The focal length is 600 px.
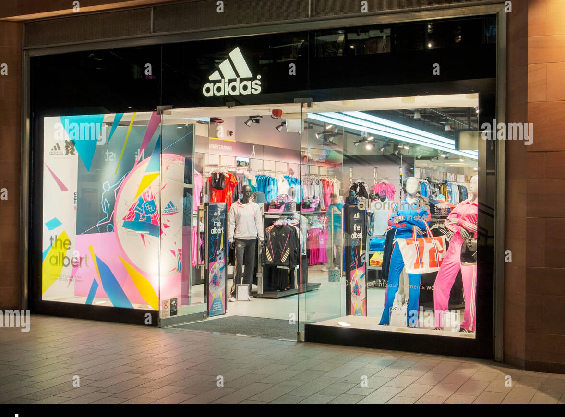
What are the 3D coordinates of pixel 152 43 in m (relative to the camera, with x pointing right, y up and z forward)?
(-1.46, 1.86, 6.83)

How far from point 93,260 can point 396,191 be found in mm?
3717

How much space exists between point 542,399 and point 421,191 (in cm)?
215

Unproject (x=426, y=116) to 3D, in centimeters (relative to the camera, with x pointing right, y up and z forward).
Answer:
(136, 86, 565)

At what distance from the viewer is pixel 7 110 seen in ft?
24.3

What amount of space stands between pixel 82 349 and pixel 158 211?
1.81 meters

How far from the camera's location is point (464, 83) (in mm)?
5411

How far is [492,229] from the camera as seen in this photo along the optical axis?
527 cm

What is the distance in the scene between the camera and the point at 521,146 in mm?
4998

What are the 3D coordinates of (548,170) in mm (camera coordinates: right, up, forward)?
(2157, 307, 4836)

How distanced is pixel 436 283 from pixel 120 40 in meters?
4.47

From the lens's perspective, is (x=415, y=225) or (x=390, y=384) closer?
(x=390, y=384)

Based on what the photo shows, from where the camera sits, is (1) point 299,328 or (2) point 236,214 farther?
(2) point 236,214

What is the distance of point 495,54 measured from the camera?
208 inches

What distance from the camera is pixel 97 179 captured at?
718cm

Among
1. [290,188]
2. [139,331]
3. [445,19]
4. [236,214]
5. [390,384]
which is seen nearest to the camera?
[390,384]

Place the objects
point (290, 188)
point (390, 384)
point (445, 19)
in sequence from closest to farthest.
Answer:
point (390, 384) → point (445, 19) → point (290, 188)

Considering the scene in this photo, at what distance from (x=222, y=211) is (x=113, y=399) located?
3714 mm

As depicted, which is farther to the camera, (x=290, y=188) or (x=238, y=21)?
(x=290, y=188)

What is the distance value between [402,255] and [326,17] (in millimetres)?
2447

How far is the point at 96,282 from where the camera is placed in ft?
23.4

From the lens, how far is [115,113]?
7055 mm

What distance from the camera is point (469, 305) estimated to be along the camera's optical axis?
5393 mm
